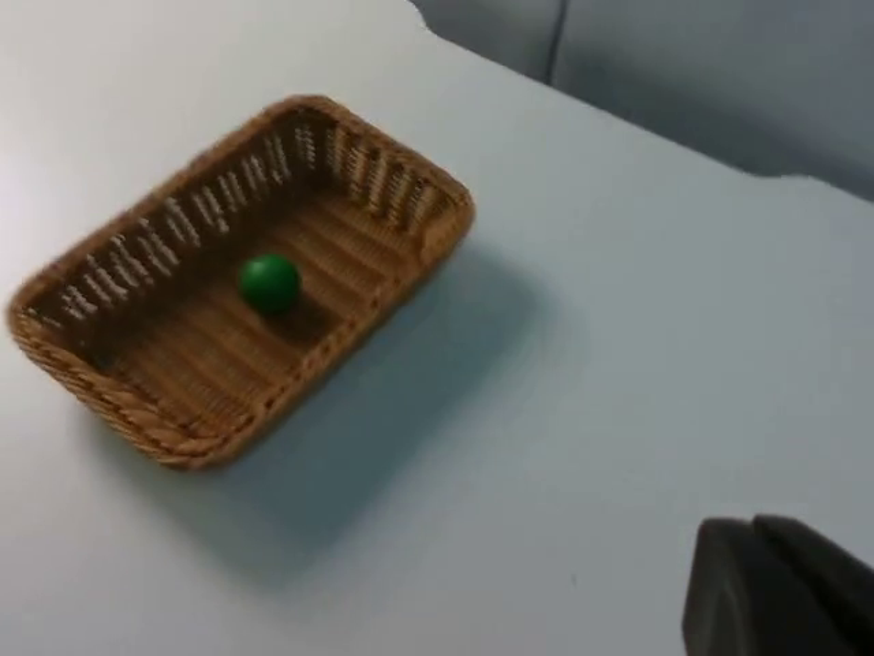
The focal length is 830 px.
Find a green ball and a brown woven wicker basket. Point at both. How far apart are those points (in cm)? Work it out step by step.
Green ball: at (268, 276), depth ≈ 59.9 cm
Brown woven wicker basket: at (138, 320), depth ≈ 61.7 cm
Difference in the image plane ≈ 10.3 cm
Depth difference = 61.7 - 59.9 = 1.8 cm
Total distance = √(difference in the image plane² + depth difference²) = √(10.3² + 1.8²) = 10.5 cm
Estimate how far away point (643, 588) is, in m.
0.529
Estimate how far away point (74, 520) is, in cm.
53.6
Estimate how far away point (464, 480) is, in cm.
56.3
